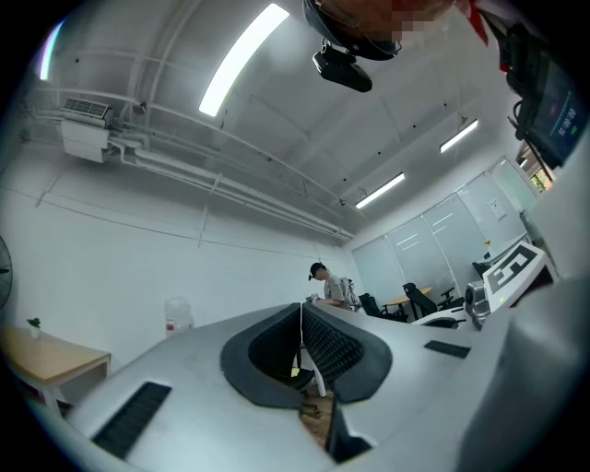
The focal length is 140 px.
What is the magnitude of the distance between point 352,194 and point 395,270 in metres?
2.304

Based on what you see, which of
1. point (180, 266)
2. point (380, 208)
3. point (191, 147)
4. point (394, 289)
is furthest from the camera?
point (380, 208)

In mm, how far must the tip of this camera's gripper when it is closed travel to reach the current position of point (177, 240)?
1961

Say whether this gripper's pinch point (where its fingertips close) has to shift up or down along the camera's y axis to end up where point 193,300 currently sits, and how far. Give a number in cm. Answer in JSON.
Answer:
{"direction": "down", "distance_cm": 65.2}

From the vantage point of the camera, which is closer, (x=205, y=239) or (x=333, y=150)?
(x=205, y=239)

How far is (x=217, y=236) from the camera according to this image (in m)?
1.801

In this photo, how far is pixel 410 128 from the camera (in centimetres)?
214.3

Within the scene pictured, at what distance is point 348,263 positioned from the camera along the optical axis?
13.043ft

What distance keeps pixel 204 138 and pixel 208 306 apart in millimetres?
2340

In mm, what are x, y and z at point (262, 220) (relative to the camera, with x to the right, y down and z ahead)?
(-691, -281, 2556)

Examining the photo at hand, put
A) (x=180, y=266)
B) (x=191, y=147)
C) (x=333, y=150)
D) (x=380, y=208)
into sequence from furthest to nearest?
1. (x=380, y=208)
2. (x=333, y=150)
3. (x=191, y=147)
4. (x=180, y=266)

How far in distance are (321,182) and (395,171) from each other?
2055 mm

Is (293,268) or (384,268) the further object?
(384,268)

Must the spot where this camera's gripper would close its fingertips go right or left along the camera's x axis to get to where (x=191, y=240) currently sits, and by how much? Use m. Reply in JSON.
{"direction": "left", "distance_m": 1.376}

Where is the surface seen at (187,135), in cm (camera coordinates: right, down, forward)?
(-165.8, -150.0, 147.3)

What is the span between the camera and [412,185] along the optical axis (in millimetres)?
3076

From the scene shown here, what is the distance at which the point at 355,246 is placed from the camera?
4.030 m

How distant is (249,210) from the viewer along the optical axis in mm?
2449

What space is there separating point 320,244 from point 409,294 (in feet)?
7.362

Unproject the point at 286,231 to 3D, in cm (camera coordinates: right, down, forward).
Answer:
(-26.9, -8.1, 287.8)

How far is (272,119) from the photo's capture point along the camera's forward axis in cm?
185.7

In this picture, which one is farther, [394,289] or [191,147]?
[394,289]

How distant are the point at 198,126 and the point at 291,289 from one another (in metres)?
2.938

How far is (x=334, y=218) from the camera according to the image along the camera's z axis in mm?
4288

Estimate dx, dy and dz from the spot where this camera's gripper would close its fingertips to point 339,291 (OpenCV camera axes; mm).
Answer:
(489, 637, 1505)

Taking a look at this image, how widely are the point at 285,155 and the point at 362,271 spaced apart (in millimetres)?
3550

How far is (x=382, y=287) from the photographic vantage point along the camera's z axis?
10.653 ft
